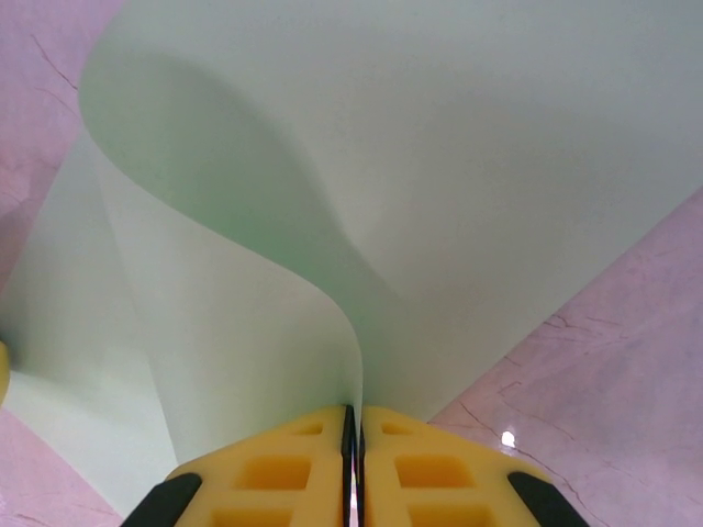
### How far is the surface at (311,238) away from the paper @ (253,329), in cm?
2.7 cm

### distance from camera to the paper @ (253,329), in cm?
9.9 cm

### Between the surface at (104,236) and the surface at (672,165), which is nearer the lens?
the surface at (672,165)

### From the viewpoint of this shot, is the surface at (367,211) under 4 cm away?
no

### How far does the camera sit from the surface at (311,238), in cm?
8.8 cm

